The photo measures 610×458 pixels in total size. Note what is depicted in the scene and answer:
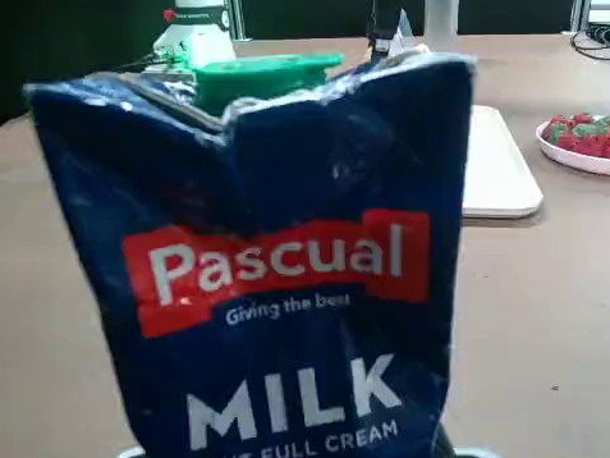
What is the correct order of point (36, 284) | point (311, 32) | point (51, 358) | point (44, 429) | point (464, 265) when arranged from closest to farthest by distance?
point (44, 429)
point (51, 358)
point (464, 265)
point (36, 284)
point (311, 32)

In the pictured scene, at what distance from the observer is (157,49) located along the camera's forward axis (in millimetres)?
1168

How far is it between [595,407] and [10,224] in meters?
0.534

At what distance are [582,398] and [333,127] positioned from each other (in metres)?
0.258

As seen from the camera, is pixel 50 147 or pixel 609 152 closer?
pixel 50 147

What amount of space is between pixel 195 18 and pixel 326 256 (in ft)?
3.836

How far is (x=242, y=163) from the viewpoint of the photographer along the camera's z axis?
7.5 cm

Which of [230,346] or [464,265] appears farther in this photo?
[464,265]

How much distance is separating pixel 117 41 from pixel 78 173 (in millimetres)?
1249

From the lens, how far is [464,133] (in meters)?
0.075

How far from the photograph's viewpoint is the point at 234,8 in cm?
168.9

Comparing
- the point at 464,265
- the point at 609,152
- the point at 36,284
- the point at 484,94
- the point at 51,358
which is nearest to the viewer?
the point at 51,358

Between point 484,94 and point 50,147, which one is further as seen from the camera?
point 484,94

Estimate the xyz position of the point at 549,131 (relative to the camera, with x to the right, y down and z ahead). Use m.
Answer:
(0.303, -0.122, 0.592)

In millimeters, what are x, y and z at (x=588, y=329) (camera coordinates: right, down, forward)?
(185, 65, 305)

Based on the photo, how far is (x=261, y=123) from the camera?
73 mm

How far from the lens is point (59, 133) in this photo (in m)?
0.073

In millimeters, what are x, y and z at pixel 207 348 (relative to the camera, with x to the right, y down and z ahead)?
(-16, 20, 85)

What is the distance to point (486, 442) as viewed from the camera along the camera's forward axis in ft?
0.785

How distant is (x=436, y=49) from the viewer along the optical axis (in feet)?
3.865

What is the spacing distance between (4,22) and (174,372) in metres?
1.026

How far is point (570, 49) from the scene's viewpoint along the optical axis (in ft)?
4.221
